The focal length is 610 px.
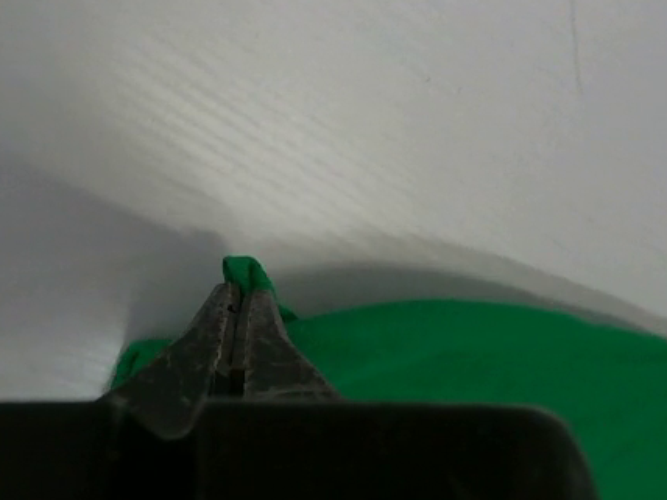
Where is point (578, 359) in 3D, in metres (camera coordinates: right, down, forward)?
(0.085, 0.038, 0.225)

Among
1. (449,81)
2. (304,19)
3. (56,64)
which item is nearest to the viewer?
(56,64)

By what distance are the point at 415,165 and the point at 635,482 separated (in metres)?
0.17

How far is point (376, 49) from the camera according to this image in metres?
0.17

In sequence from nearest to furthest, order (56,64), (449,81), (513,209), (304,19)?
(56,64) < (304,19) < (449,81) < (513,209)

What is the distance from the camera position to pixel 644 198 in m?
0.22

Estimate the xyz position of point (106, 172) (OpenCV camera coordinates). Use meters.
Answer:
(-0.056, -0.019, 0.147)

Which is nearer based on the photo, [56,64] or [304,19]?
[56,64]

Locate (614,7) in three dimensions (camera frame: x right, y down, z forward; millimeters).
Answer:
(86, -75, 194)

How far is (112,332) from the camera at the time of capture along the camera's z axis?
0.16 m

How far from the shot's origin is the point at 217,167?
0.519ft

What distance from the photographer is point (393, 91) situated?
0.17 meters

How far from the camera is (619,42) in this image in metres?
0.20

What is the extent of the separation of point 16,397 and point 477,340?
0.14 m

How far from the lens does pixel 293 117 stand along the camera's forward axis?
16.3cm

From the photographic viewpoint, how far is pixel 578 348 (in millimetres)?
224

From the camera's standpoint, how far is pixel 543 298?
0.21 meters

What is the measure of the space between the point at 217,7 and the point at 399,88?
56 mm

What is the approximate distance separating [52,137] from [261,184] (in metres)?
0.05

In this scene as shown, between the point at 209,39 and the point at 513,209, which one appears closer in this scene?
the point at 209,39

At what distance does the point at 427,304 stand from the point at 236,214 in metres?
0.07

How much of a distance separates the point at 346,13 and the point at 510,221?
0.278 ft

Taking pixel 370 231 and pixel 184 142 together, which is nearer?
pixel 184 142
